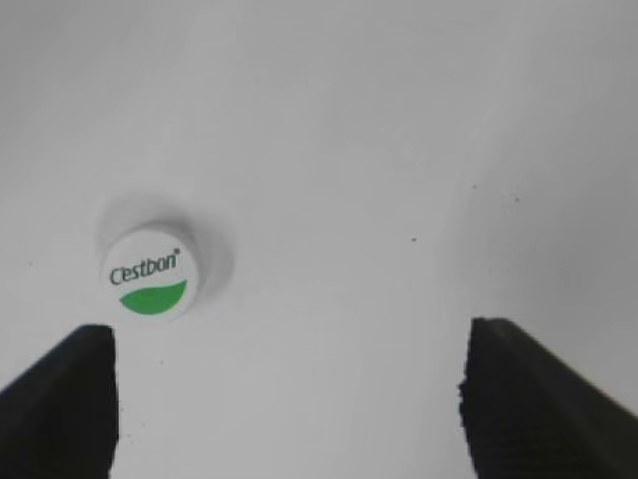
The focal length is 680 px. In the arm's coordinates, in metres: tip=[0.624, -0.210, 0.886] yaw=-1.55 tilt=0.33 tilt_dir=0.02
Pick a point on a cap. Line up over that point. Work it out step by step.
Cap: at (150, 273)
Where the gripper would land: (287, 278)
Offset right in the picture ≈ -0.044 m
Offset up in the picture ≈ 0.003 m
Picture right, in the arm's axes = (cos(yaw), sin(yaw)) = (cos(-1.55), sin(-1.55)) = (0.021, -1.000)
Picture up, in the arm's axes = (-sin(yaw), cos(yaw)) = (1.000, 0.021)
Move = offset right × picture right + offset up × picture up = -0.044 × (0.021, -1.000) + 0.003 × (1.000, 0.021) = (0.002, 0.044) m
Goal = tip + move = (0.624, -0.210) + (0.002, 0.044) = (0.626, -0.166) m
Distance to move = √(0.002² + 0.044²) = 0.044 m
Lined up already (within 0.02 m)? 0.044 ≥ 0.02, so no
